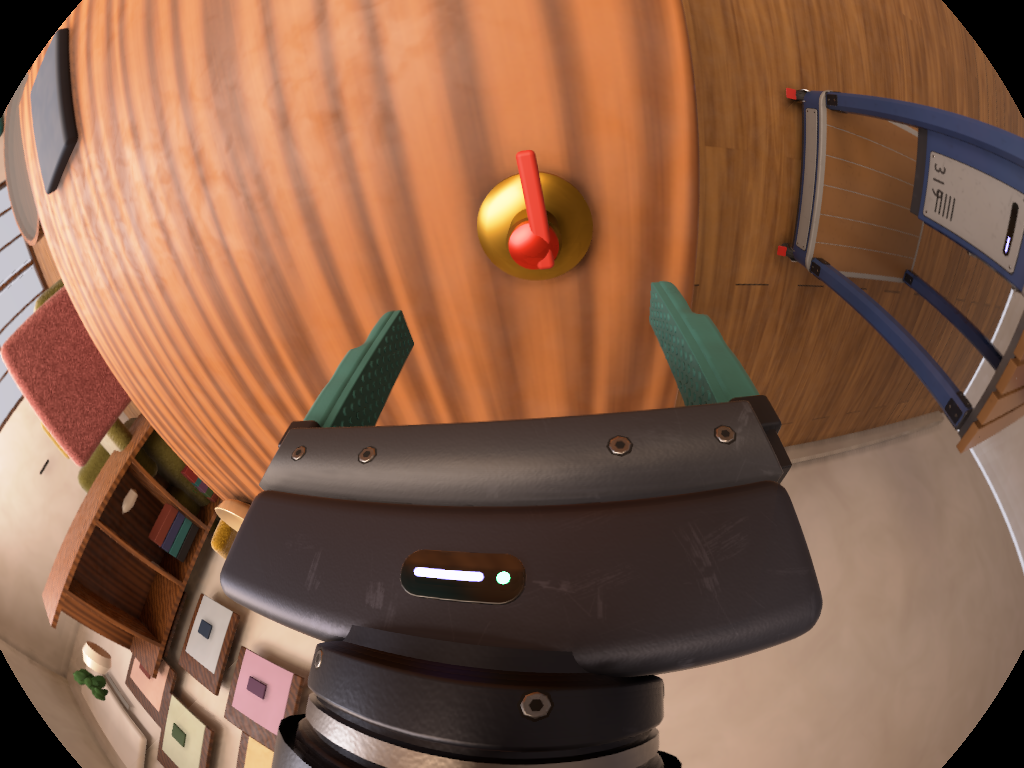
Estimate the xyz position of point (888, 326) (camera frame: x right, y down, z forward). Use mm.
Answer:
(839, -128, 437)

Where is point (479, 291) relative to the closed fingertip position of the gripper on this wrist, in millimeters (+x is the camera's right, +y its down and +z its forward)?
(-30, -38, 104)

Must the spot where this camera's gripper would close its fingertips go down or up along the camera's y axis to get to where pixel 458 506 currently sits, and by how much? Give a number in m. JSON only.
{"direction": "down", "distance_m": 0.052}

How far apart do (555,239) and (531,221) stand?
1.7 cm

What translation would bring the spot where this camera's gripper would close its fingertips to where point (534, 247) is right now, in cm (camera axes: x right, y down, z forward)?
(0.7, -4.3, 2.9)

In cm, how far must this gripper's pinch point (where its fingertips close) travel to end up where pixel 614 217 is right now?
11.7

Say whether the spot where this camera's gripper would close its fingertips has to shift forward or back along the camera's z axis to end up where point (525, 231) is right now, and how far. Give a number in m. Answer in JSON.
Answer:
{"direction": "forward", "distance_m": 0.025}

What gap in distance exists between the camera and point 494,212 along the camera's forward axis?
0.20 metres

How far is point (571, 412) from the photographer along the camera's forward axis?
32.9cm

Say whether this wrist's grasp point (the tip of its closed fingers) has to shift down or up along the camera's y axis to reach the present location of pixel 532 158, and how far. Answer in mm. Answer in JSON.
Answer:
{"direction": "up", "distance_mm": 80}

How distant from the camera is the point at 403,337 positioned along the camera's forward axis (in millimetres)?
151

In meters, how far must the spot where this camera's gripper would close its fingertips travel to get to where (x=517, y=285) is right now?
0.11

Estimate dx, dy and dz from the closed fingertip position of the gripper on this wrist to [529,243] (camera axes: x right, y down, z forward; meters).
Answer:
(0.004, -0.044, 0.028)

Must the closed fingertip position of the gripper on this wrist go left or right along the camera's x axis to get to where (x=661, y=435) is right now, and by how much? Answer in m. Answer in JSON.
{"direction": "right", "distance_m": 0.022}

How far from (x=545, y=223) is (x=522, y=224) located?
0.044ft

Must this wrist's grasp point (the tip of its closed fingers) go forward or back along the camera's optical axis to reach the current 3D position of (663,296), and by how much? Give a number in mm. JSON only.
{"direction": "back", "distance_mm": 27}

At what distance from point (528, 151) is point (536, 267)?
6.6 cm

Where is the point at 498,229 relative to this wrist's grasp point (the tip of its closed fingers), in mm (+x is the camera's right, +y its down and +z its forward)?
(-14, -67, 57)

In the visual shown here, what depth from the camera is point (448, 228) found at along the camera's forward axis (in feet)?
0.73

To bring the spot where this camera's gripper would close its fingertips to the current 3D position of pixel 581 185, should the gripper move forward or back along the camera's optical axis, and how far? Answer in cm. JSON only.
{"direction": "forward", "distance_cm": 4.6}
